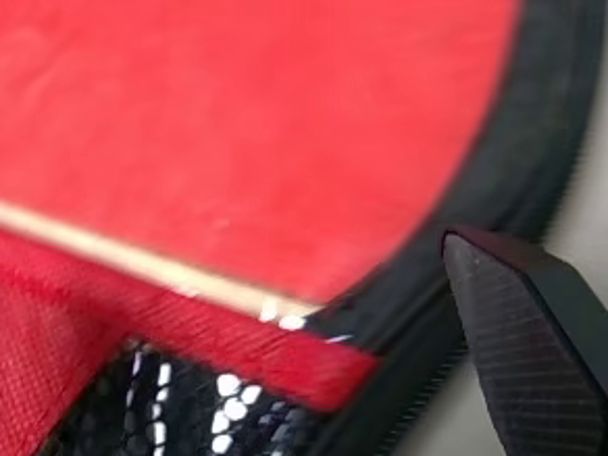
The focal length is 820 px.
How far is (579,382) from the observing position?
9.1 centimetres

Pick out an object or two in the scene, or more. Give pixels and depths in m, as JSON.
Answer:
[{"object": "ping-pong paddle", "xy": [186, 42], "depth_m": 0.182}]

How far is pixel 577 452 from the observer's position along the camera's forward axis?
0.305 ft

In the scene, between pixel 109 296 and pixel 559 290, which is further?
pixel 109 296

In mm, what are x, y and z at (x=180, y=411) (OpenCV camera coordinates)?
(-24, 35, 157)

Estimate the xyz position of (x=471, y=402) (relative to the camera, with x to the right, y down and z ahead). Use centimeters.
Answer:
(3.4, 3.6, 17.3)

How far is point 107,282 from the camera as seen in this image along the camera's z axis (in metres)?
0.16

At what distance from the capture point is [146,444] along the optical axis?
0.509ft

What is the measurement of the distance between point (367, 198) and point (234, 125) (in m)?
0.03

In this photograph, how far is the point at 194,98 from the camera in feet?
0.59

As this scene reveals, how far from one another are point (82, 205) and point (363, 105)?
0.209ft

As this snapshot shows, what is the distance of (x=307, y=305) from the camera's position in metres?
0.16

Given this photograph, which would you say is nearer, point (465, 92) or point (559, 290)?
point (559, 290)

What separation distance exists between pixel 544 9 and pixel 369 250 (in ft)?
0.22

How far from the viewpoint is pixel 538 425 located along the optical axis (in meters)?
0.10

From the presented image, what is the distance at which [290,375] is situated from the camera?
157 mm
